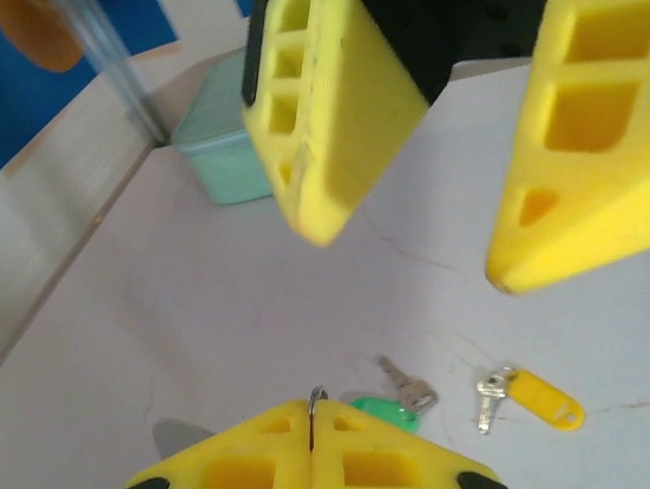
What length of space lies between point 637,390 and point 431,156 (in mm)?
295

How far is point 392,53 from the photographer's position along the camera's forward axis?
0.12m

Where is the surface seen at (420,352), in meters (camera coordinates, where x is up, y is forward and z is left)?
(-0.079, 0.339, -0.069)

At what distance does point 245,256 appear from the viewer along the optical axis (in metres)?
0.48

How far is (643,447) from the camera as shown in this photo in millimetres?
254

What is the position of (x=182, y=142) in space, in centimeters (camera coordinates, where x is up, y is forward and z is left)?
(11.4, 51.4, 16.0)

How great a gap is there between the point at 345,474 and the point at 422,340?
289 mm

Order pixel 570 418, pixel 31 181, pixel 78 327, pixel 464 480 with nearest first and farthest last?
pixel 464 480 → pixel 570 418 → pixel 78 327 → pixel 31 181

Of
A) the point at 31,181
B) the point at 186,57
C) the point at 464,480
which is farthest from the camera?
the point at 186,57

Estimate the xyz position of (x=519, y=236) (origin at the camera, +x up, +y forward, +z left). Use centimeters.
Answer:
(0.1, 7.4, -3.1)

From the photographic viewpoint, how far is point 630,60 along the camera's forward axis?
6.6cm

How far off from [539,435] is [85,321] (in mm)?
450

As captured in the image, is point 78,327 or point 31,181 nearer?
point 78,327

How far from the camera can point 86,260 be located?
58.6cm

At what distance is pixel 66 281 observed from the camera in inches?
22.25

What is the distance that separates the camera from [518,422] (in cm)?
28.4

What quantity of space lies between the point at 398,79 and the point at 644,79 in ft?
0.23

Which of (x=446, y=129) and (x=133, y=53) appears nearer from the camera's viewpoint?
(x=446, y=129)

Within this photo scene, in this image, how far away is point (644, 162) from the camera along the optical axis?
0.06m

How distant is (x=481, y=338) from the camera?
0.33 meters

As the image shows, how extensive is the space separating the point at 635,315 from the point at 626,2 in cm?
30.0

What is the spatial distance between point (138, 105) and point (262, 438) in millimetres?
800
